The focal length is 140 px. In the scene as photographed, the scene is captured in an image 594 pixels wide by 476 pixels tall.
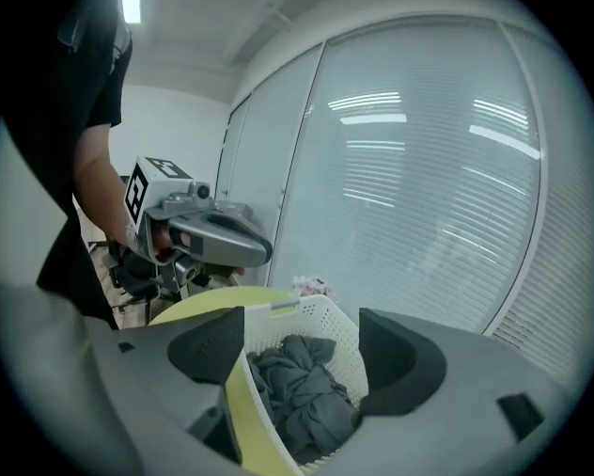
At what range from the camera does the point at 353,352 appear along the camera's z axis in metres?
0.292

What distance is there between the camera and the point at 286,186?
2.779 ft

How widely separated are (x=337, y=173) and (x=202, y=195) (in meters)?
0.581

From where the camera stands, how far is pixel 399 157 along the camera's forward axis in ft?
1.316

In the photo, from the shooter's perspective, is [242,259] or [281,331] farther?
[281,331]

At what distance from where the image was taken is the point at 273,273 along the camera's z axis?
100.8cm

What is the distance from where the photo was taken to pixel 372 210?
500 millimetres

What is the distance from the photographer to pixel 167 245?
0.137m

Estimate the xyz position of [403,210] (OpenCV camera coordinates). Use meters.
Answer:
(0.367, -0.097, 0.416)

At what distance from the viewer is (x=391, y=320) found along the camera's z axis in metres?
0.060

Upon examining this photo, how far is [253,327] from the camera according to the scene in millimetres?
308

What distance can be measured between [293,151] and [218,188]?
6.140 feet

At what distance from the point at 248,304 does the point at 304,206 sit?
0.558 meters

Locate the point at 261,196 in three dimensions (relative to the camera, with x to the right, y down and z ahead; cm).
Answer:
(-27.4, -32.4, 106.3)

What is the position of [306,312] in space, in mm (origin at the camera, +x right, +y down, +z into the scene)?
(28, 215, 379)

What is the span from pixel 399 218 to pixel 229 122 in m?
2.766

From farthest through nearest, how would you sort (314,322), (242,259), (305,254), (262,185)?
1. (262,185)
2. (305,254)
3. (314,322)
4. (242,259)

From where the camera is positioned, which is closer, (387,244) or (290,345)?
(290,345)

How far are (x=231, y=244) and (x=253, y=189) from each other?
1.166 meters

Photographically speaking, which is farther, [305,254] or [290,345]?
[305,254]

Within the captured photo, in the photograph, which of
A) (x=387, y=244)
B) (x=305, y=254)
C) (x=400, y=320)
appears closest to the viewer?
(x=400, y=320)

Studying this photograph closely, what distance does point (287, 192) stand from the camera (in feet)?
2.797

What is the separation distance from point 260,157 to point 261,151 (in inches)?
1.93
